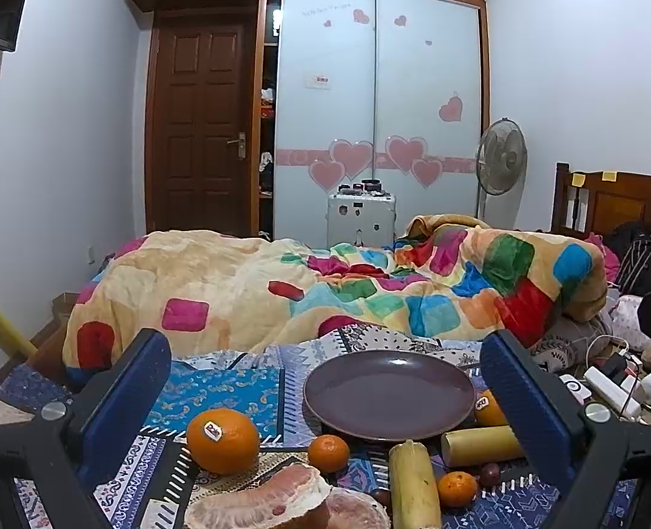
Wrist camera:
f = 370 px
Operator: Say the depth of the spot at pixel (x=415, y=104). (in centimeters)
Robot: 215 centimeters.
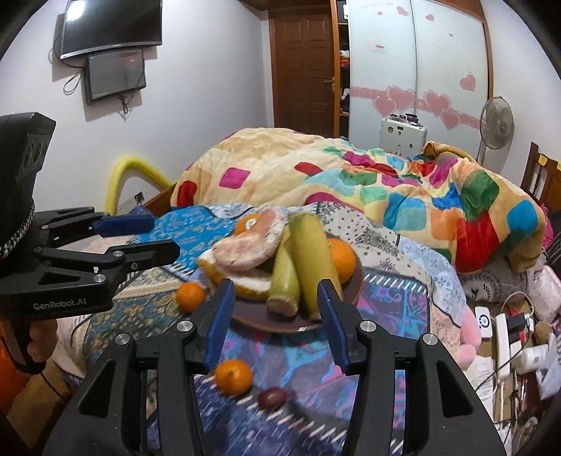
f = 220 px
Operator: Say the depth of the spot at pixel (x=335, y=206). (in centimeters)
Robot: 45 centimeters.
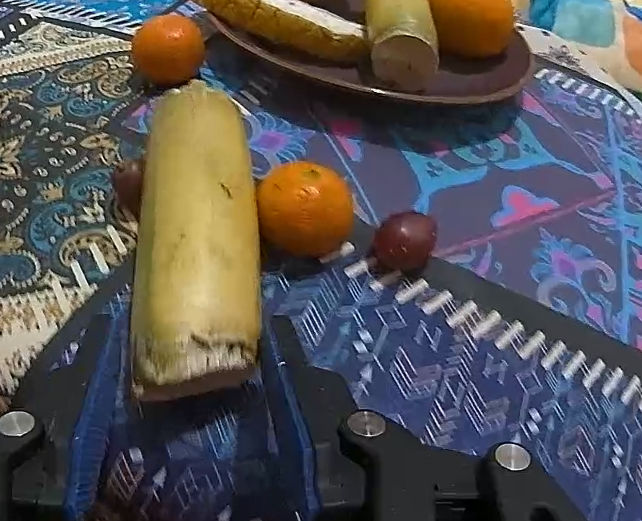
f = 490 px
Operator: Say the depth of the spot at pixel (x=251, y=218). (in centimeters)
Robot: 14 centimeters.
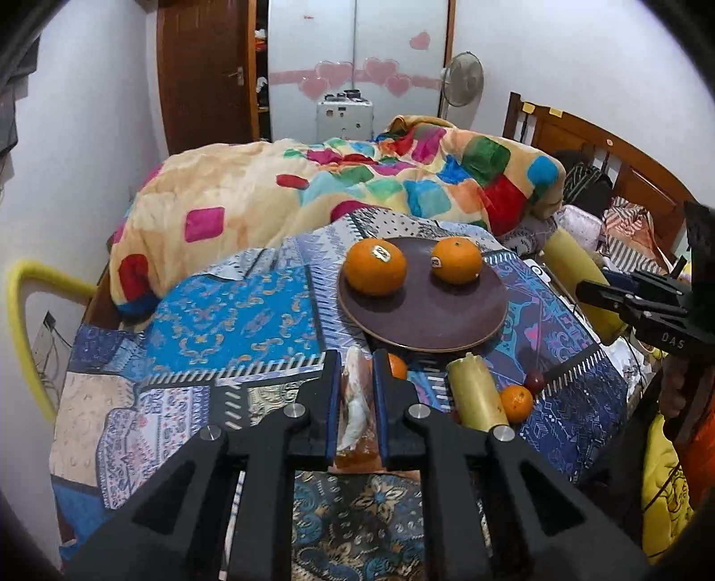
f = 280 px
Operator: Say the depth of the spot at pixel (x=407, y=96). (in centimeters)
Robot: 174 centimeters.
